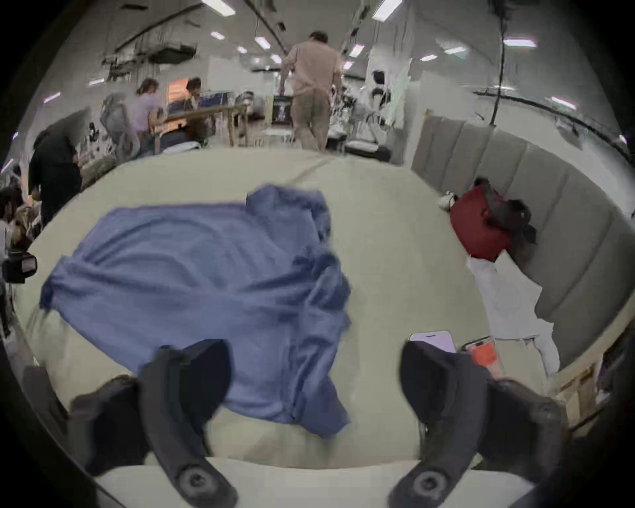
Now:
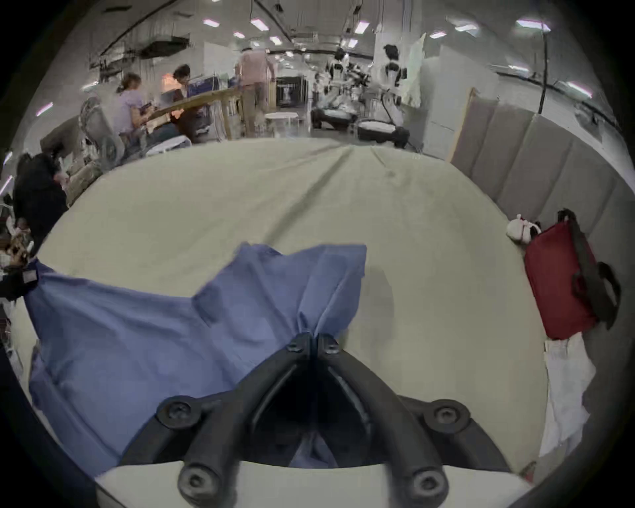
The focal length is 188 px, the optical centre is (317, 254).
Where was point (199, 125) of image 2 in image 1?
[206, 134]
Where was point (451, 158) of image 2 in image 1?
[411, 165]
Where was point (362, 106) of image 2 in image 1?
[351, 127]
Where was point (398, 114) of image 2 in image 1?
[382, 134]
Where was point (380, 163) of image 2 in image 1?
[350, 166]
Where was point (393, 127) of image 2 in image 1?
[376, 146]
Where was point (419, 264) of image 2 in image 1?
[361, 204]
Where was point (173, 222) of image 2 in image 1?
[222, 183]
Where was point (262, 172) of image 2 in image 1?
[274, 166]
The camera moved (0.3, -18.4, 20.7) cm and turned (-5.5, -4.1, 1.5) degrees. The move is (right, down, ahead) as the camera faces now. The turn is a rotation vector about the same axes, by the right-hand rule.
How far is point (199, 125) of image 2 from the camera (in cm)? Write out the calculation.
Same point in image 1: (206, 134)
Lens distortion: too large to triangulate
Estimated depth ≈ 155.5 cm
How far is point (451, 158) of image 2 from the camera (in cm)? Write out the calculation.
Same point in image 1: (411, 165)
Lens distortion: too large to triangulate
Estimated depth ≈ 59.2 cm
